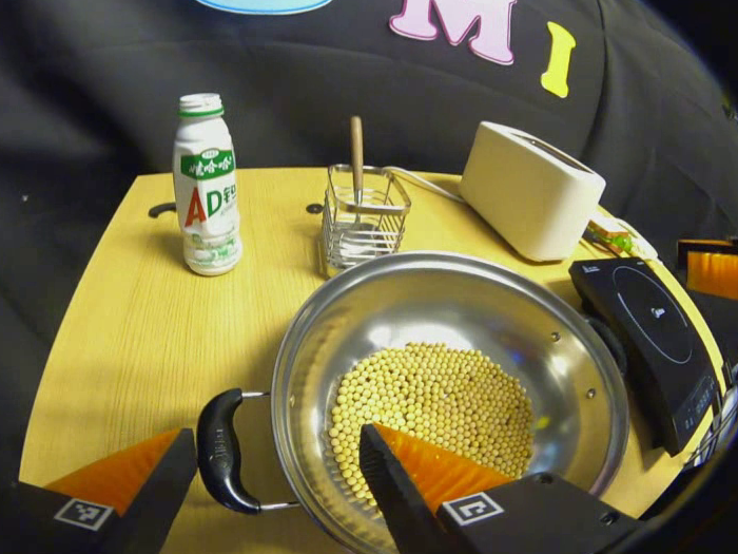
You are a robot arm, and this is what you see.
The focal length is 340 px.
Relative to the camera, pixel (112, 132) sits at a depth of 40.0 cm.
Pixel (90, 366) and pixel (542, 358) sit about 39.5 cm from each other.
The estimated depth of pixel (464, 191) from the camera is 58.0 cm.
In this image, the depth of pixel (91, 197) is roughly 45.1 cm.
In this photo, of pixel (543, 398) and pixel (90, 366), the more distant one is pixel (543, 398).
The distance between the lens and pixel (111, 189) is 46.5 cm.
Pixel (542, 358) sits 28.0 cm from the camera.
